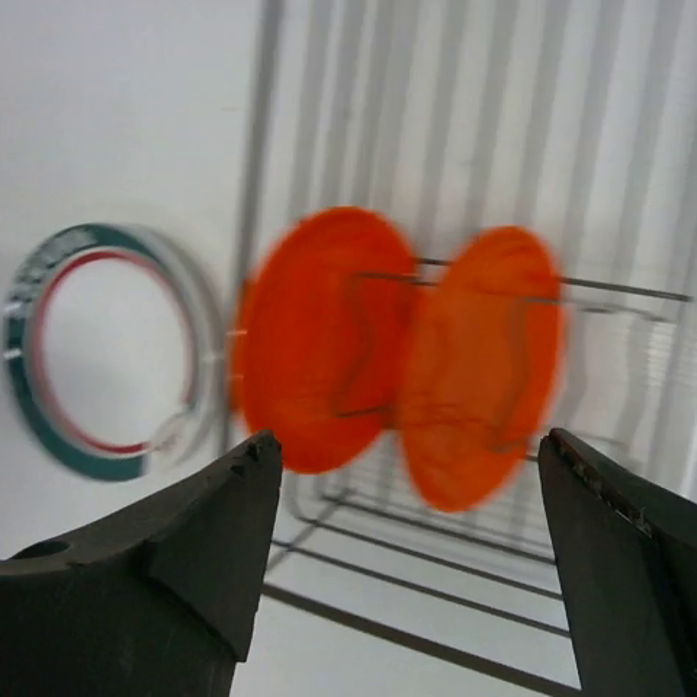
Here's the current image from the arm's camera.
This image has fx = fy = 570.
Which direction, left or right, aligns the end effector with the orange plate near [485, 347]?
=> Right.
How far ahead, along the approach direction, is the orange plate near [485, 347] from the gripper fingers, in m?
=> 0.116 metres.
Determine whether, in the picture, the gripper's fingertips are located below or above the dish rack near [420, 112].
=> Below.
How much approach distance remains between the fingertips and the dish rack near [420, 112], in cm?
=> 28.1 centimetres.
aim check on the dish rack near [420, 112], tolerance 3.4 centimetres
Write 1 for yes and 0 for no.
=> 0
